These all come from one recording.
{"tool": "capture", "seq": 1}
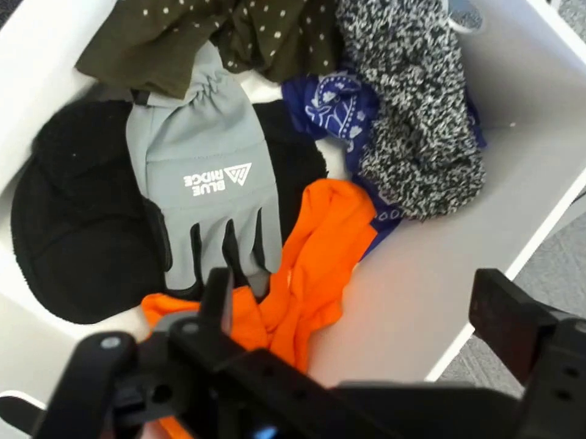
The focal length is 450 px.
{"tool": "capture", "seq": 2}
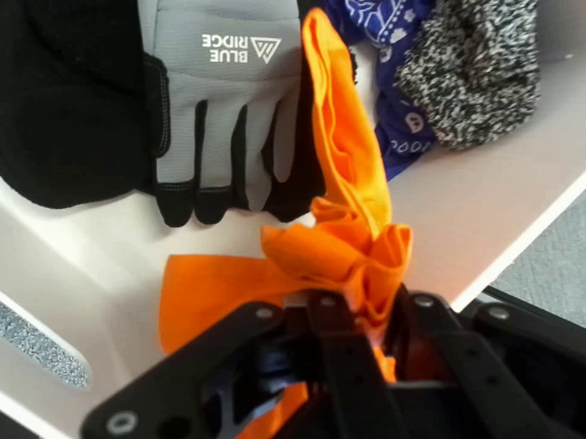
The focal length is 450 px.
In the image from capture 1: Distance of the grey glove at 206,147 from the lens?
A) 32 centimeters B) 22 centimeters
A)
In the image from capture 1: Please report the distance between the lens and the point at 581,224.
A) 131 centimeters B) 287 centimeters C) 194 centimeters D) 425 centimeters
A)
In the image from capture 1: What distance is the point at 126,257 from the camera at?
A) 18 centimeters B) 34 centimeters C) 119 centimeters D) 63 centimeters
B)
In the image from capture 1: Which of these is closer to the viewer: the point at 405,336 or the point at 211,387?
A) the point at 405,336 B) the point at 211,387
B)
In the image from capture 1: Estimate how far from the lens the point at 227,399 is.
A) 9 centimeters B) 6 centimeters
A)
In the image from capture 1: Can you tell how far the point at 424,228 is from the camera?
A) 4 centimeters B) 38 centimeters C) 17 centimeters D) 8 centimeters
B)
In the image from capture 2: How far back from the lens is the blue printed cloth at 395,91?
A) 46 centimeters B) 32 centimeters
B)
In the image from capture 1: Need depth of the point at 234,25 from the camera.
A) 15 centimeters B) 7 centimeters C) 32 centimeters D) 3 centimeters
C)
